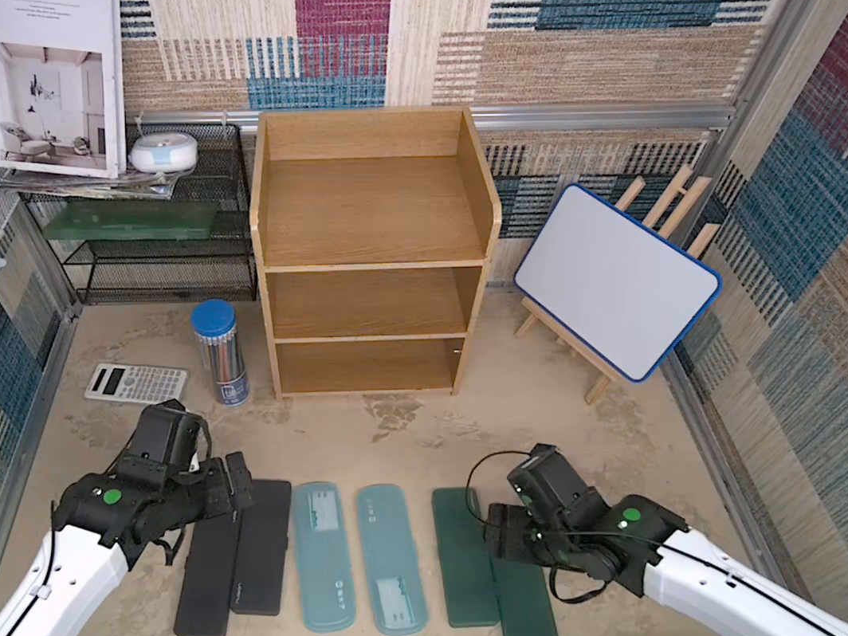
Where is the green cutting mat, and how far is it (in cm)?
(78, 218), 101.3 cm
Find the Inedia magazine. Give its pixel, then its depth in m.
(53, 21), 0.775 m
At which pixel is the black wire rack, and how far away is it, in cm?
(181, 247), 118.2 cm
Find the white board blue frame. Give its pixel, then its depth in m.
(643, 296), 0.892 m
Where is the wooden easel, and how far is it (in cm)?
(691, 194), 88.4 cm
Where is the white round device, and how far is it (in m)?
(162, 152), 0.887 m
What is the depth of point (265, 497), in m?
0.933
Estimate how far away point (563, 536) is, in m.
0.644
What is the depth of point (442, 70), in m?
0.921
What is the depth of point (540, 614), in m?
0.822
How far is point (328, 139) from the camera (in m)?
0.952
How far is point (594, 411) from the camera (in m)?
1.055
